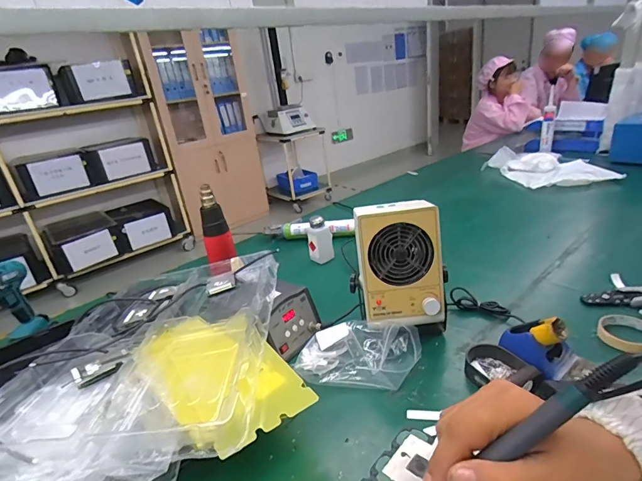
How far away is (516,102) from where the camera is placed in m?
2.102

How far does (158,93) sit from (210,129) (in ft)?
1.345

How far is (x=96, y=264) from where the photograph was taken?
241.1 cm

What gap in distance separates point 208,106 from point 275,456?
2.558 metres

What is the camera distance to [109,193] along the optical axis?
259.5 cm

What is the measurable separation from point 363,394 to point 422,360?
0.121 metres

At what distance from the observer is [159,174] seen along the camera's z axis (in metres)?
2.573

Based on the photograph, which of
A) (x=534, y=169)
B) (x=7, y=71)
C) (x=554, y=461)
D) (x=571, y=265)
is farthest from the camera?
(x=7, y=71)

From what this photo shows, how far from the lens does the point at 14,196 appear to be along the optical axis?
2118mm

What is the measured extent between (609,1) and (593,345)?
1.048m

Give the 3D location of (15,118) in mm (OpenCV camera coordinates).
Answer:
(-1649, -659, 2021)

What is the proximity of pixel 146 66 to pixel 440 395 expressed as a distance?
8.257 feet

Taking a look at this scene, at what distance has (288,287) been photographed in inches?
28.99

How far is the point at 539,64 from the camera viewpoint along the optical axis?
2.320 meters

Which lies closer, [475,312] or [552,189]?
[475,312]

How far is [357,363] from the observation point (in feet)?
2.056

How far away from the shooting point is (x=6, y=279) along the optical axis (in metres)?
0.762

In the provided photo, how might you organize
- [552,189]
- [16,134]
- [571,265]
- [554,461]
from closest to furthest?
[554,461] → [571,265] → [552,189] → [16,134]

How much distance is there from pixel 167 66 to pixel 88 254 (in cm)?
134.2

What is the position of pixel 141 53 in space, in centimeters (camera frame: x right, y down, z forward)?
(-108.3, -112.8, 225.3)

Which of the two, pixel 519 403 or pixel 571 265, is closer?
pixel 519 403

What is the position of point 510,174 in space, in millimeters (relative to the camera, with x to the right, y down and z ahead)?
(742, -260, 1467)

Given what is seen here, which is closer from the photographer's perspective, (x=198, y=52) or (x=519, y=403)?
(x=519, y=403)
